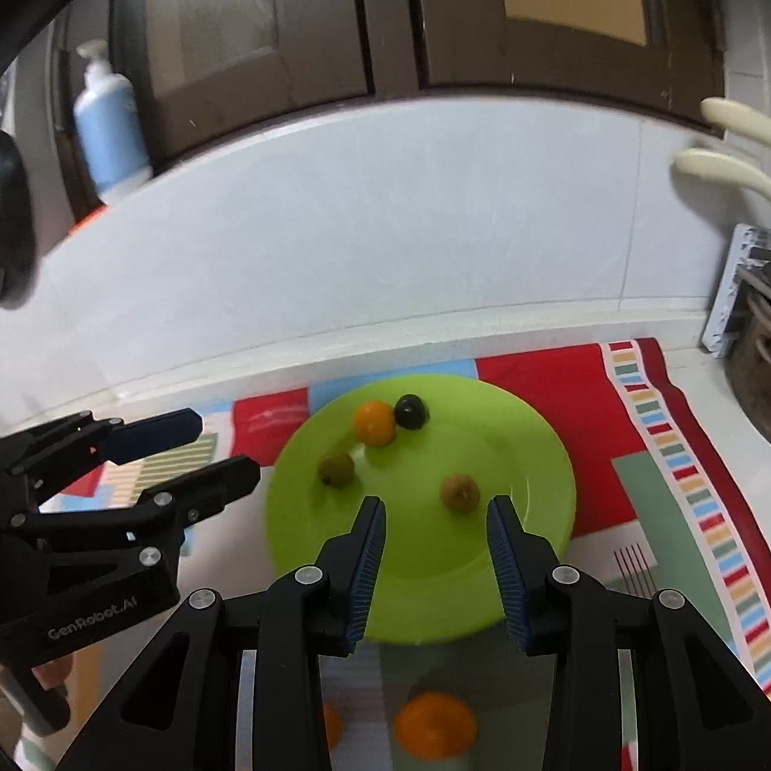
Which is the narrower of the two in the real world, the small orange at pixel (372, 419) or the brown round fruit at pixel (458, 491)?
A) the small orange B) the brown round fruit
B
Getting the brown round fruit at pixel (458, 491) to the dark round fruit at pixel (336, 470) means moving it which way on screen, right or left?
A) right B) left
B
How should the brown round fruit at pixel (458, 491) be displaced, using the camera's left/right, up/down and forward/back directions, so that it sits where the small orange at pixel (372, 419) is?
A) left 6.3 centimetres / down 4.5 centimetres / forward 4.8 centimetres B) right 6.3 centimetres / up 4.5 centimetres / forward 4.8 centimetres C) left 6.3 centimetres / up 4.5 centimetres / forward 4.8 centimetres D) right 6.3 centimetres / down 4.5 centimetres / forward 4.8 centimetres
C
